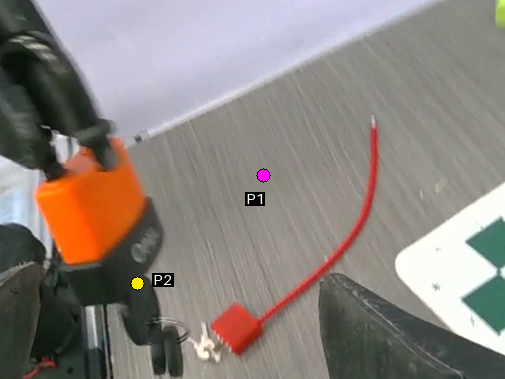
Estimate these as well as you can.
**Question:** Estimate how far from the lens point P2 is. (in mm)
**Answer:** Along the camera's viewing axis, point P2 is 169 mm out.

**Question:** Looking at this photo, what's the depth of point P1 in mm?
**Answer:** The scene depth at point P1 is 570 mm.

